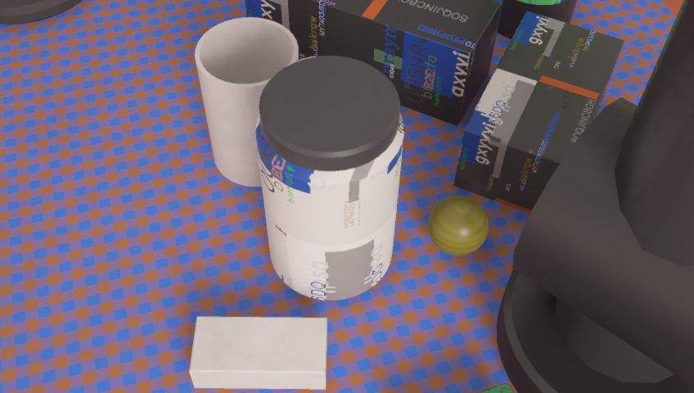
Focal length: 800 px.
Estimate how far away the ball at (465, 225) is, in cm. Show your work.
Physical span ≈ 3.8 cm
Endpoints: (428, 225), (488, 225)
Apparent span = 488 − 428 = 60 px
Depth = focal length × physical span / apparent span = 800 × 3.8 / 60 = 50.7 cm
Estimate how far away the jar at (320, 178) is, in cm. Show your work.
Physical span ≈ 7.7 cm
Endpoints: (261, 178), (398, 178)
Apparent span = 398 − 261 = 137 px
Depth = focal length × physical span / apparent span = 800 × 7.7 / 137 = 45.0 cm
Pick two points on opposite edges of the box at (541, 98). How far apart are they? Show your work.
Physical span ≈ 14.8 cm
Endpoints: (489, 198), (580, 27)
Apparent span = √((580 − 489)² + (198 − 27)²) = 194 px
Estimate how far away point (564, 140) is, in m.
0.521
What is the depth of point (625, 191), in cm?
36.2
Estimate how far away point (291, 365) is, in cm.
46.2
